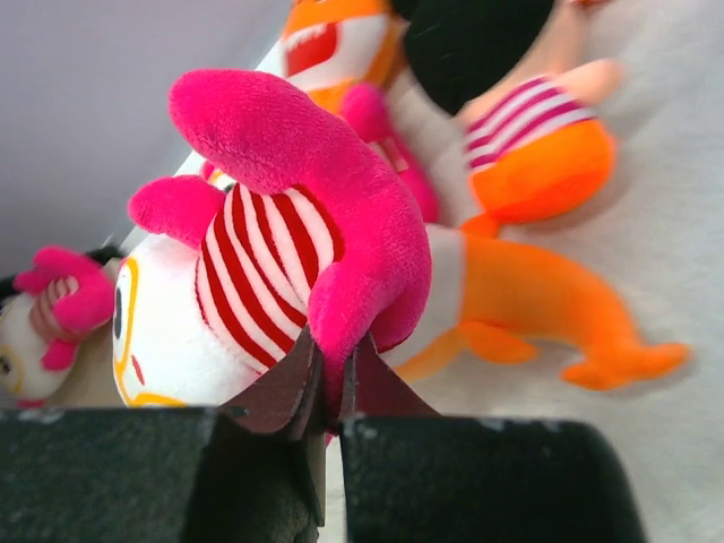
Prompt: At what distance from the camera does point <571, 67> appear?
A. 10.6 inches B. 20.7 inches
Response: A.

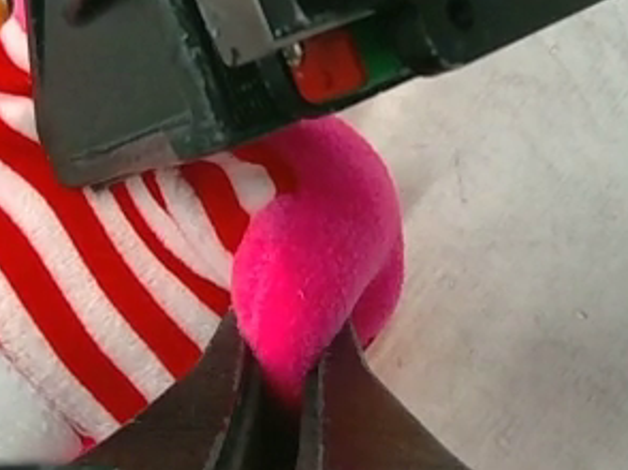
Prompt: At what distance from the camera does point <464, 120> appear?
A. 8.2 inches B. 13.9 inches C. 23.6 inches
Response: B.

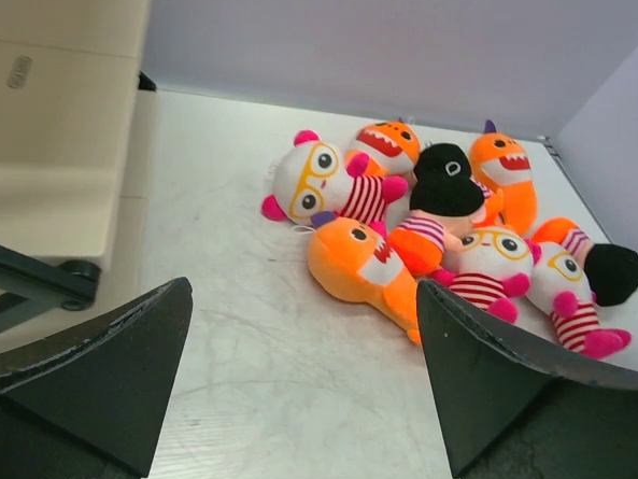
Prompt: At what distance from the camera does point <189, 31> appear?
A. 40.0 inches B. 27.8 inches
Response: B.

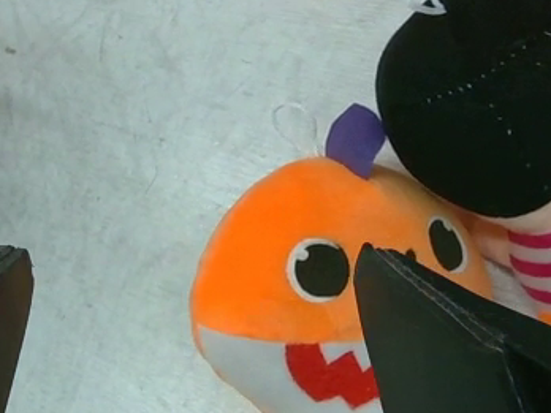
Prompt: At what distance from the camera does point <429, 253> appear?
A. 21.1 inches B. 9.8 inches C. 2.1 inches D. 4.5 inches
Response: B.

